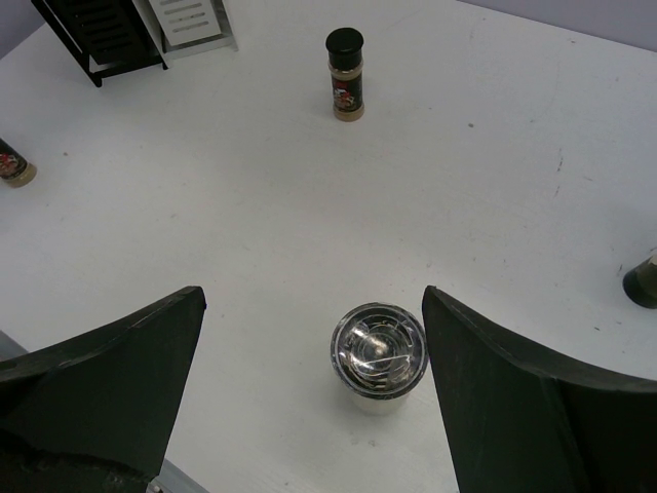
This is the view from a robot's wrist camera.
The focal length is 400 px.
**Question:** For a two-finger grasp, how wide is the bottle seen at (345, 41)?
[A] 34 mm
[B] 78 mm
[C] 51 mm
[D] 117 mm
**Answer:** [A] 34 mm

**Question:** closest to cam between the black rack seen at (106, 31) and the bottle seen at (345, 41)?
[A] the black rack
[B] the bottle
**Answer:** [B] the bottle

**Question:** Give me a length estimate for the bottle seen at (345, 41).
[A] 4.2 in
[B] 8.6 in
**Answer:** [A] 4.2 in

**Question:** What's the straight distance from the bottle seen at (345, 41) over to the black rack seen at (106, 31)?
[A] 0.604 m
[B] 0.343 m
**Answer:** [B] 0.343 m

